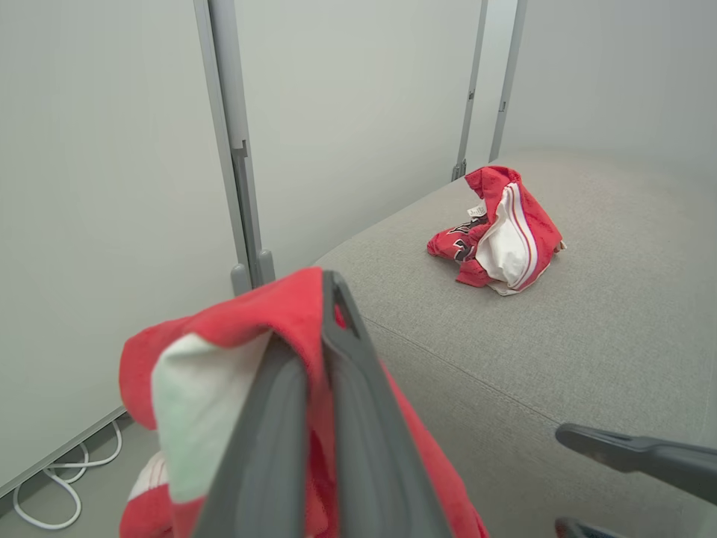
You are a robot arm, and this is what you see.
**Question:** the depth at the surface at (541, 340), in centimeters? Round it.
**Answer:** Roughly 44 cm from the viewpoint.

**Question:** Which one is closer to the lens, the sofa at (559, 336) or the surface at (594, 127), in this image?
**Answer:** That would be the sofa at (559, 336).

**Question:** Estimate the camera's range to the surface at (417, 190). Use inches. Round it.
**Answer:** 55 in from the camera.

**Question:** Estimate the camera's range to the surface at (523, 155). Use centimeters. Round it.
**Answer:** Approximately 111 cm.

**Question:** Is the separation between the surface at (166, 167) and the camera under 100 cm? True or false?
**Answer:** True

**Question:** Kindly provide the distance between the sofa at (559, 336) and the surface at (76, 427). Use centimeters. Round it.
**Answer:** Approximately 78 cm.

